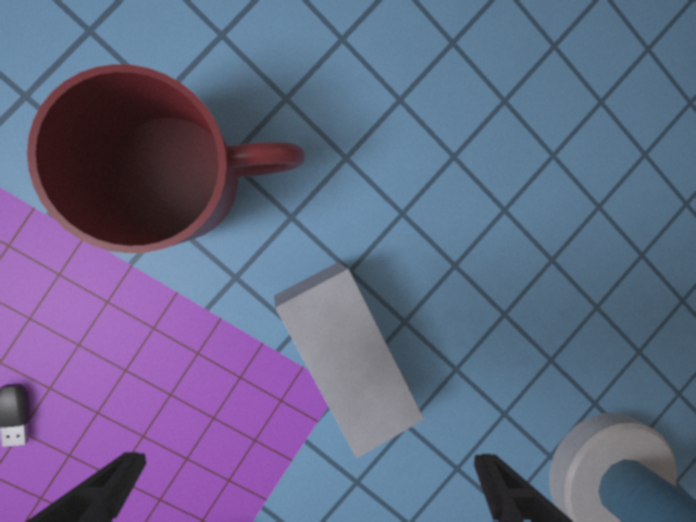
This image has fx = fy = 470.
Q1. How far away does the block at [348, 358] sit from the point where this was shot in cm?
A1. 26.1

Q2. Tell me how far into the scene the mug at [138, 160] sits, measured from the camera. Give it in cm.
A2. 26.5

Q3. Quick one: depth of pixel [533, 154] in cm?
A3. 31.2

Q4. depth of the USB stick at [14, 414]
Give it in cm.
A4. 26.1

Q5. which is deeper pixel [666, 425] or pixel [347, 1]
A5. pixel [666, 425]

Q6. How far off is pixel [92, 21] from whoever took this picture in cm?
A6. 25.8

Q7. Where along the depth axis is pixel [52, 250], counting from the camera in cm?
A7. 26.5

